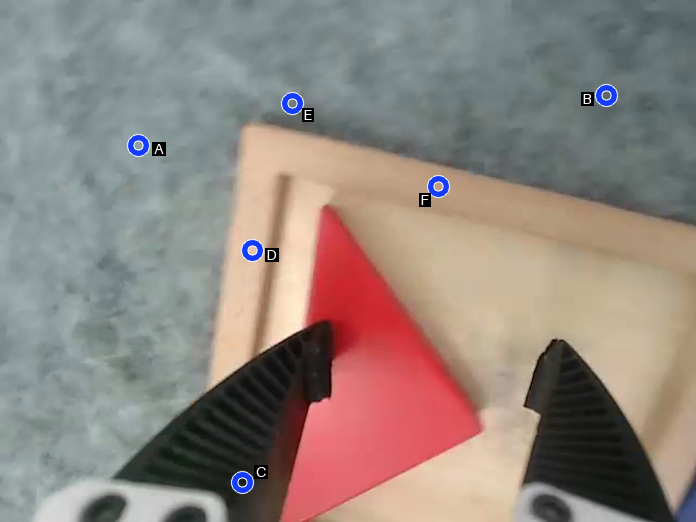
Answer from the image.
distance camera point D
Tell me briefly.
Depth: 0.121 metres.
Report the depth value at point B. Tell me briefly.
About 0.105 metres.
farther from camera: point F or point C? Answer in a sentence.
My answer is point F.
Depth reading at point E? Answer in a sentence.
I'd estimate 0.116 metres.
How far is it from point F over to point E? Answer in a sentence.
That's roughly 0.039 metres.
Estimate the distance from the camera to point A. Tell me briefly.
Estimated at 0.125 metres.
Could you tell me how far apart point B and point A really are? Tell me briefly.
Approximately 0.109 metres.
